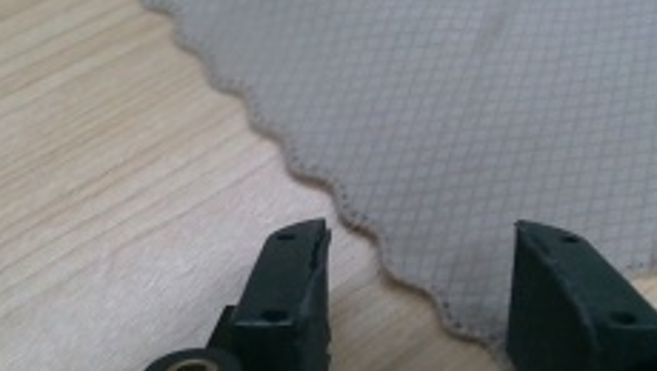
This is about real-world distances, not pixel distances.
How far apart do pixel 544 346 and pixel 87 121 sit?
101mm

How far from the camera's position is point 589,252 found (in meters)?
0.081

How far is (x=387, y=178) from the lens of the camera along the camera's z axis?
12.3 centimetres

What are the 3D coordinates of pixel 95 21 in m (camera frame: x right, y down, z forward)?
(-0.052, -0.036, 0.145)

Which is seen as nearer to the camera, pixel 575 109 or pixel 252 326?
pixel 252 326

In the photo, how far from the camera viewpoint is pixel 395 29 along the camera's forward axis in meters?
0.140

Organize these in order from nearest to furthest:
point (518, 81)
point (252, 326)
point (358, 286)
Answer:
point (252, 326)
point (358, 286)
point (518, 81)

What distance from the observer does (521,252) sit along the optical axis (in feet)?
0.287

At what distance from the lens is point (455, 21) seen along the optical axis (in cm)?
14.1

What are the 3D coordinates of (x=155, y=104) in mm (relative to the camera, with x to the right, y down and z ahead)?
(-36, -17, 133)

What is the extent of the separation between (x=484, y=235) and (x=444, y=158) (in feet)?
0.059

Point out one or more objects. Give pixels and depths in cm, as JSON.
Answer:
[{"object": "cloth", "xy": [555, 52], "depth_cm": 13.6}]

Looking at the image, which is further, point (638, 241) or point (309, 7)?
point (309, 7)

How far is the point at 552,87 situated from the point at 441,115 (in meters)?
0.025

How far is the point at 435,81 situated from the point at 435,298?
0.048 metres

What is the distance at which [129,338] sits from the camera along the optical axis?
110 millimetres

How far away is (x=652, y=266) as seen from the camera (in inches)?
4.41

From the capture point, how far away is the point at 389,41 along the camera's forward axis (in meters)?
0.139
